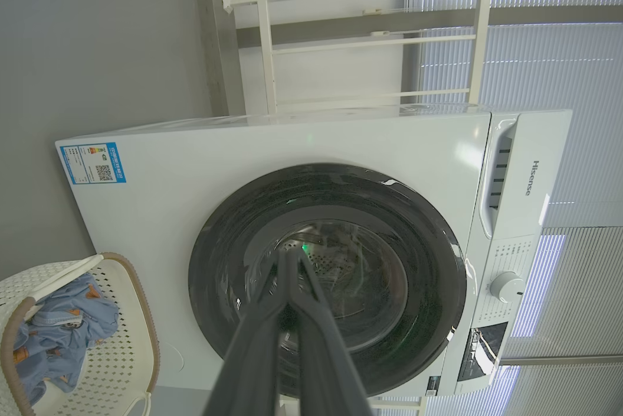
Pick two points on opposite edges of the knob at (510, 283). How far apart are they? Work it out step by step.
Actual span ≈ 5.1 cm
Opposite edges: (499, 299), (517, 274)
Apparent span = √((517 − 499)² + (299 − 274)²) = 31 px
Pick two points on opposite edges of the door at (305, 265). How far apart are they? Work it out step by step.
Actual span ≈ 42.4 cm
Opposite edges: (197, 238), (457, 304)
Apparent span = √((457 − 197)² + (304 − 238)²) = 268 px
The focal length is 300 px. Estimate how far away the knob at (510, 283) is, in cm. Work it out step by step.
Depth = focal length × actual span ÷ apparent span = 300 × 5.1 ÷ 31 = 49.4 cm
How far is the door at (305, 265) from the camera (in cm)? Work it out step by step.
Depth = focal length × actual span ÷ apparent span = 300 × 42.4 ÷ 268 = 47.5 cm
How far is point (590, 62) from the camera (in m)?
1.047
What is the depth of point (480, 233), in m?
0.454
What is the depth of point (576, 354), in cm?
143.9
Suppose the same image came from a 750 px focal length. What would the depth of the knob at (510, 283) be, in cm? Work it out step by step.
Depth = focal length × actual span ÷ apparent span = 750 × 5.1 ÷ 31 = 123.4 cm
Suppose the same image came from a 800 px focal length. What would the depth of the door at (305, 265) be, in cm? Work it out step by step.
Depth = focal length × actual span ÷ apparent span = 800 × 42.4 ÷ 268 = 126.6 cm
